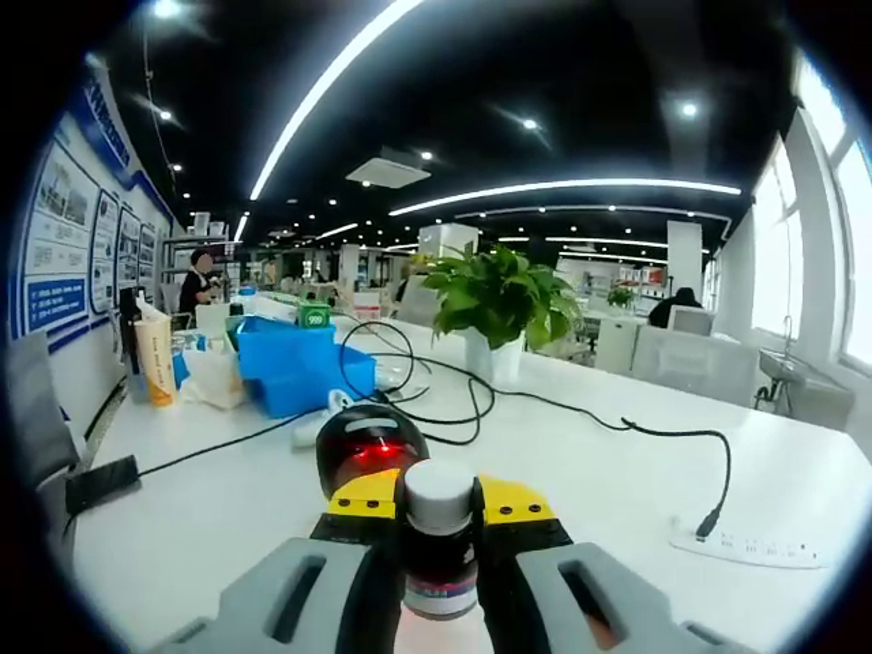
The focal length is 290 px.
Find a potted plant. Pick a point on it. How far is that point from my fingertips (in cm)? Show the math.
Where the fingertips would meet: pixel (471, 453), depth ~ 12.8 cm
Potted plant: pixel (504, 300), depth ~ 57.8 cm
Forward = object depth - fingertip depth = 57.8 - 12.8 = 45.0 cm
Right of the fingertips ~ 10.5 cm
Down from the fingertips ~ -12.8 cm
Distance = sqrt(forward**2 + right**2 + down**2) = sqrt(45.0**2 + 10.5**2 + (-12.8)**2) = 47.9 cm
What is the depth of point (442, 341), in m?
1.07
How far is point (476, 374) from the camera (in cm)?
70.7
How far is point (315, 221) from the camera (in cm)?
512.1
